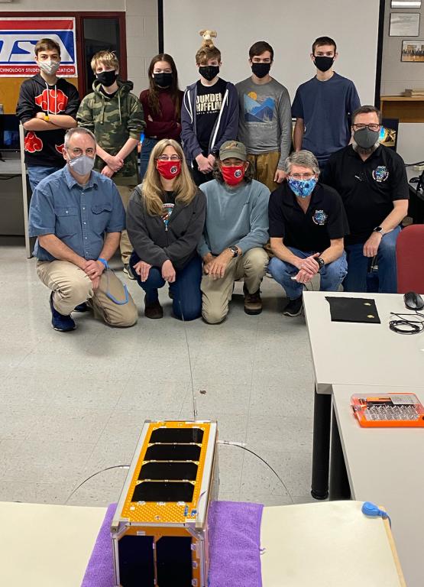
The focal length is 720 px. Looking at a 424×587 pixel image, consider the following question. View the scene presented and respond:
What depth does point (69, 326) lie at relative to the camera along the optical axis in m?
4.31

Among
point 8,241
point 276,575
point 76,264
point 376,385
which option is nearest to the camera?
point 276,575

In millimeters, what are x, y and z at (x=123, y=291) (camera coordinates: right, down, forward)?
(-540, -12, 4410)

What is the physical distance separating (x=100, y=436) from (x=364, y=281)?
2.19m

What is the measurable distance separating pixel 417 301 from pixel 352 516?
4.94ft

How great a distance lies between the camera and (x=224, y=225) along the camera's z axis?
4.54 m

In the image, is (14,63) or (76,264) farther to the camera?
(14,63)

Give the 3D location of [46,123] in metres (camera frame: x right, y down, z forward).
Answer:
(-1.22, -1.25, 5.30)

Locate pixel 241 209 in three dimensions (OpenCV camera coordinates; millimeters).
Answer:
(186, -522, 4516)

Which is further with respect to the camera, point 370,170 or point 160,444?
point 370,170

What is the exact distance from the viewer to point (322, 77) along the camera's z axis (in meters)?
5.04

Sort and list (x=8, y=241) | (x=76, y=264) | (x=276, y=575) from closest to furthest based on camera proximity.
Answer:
(x=276, y=575) < (x=76, y=264) < (x=8, y=241)

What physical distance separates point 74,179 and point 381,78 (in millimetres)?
3679

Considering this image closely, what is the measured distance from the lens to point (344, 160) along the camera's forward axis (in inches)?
176

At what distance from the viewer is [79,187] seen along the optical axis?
4250 millimetres

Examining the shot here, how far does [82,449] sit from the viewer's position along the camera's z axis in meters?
2.96

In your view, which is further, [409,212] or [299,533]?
[409,212]

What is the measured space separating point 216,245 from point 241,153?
23.2 inches

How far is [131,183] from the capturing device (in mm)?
5434

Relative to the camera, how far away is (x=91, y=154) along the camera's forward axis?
4215 millimetres

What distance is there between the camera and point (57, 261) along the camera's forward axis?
4289 millimetres

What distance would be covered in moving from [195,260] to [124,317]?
58 centimetres

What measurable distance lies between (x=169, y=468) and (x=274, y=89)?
400 centimetres
